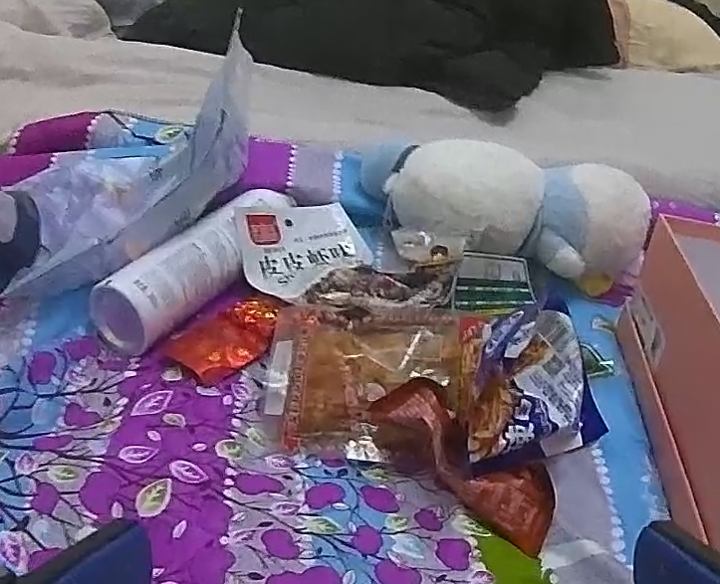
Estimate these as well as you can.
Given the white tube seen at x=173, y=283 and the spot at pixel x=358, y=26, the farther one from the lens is the spot at pixel x=358, y=26.
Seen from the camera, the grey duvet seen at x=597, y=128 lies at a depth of 89 cm.
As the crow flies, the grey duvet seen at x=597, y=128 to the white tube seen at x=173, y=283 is 59 cm.
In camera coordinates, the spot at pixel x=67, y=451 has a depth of 41 cm.
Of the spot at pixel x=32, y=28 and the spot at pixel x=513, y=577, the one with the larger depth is the spot at pixel x=32, y=28.
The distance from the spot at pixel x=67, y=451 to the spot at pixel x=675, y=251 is 43 cm.
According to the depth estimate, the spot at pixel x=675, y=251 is 51 cm from the camera.
